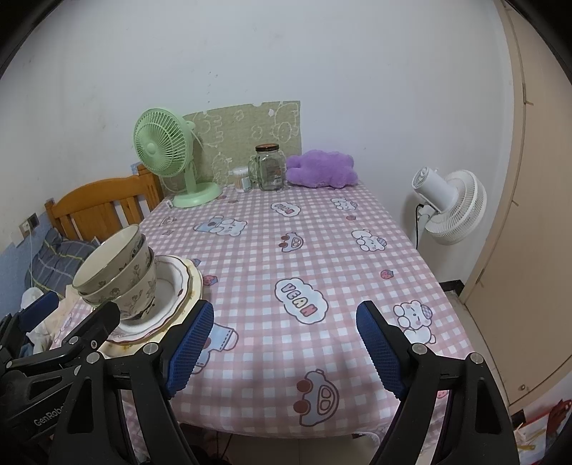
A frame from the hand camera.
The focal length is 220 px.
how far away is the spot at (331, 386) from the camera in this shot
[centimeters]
20.2 centimeters.

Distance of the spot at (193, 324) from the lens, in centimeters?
9.0 centimeters.

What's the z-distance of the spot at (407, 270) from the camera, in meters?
0.340 meters.

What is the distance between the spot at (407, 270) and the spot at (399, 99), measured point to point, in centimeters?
62.6 centimeters.

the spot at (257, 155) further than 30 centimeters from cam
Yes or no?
Yes.

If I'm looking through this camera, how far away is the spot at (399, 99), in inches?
22.3 inches.

